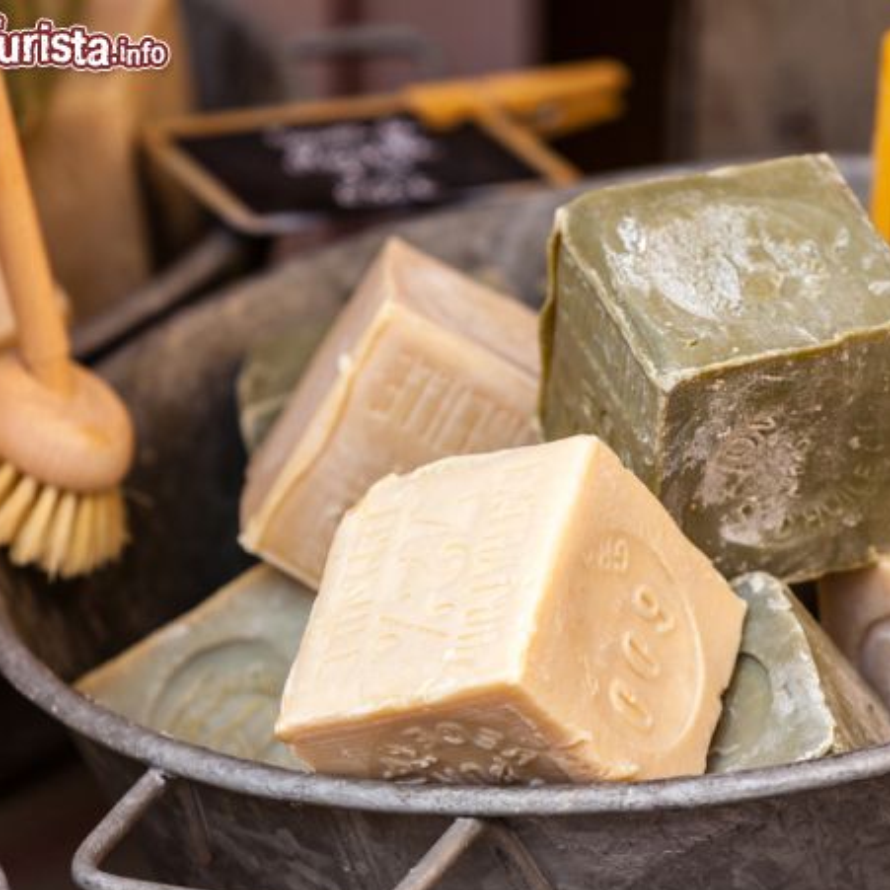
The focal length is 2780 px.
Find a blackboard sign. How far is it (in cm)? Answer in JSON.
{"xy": [340, 160], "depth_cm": 110.7}
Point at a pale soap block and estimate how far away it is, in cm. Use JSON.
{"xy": [512, 630], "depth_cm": 67.6}
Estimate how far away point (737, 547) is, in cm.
76.7
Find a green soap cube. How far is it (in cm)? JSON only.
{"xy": [746, 360], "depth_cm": 73.1}
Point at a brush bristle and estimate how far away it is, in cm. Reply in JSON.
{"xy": [14, 496], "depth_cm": 79.6}
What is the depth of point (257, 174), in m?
1.089
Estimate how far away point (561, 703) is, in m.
0.677
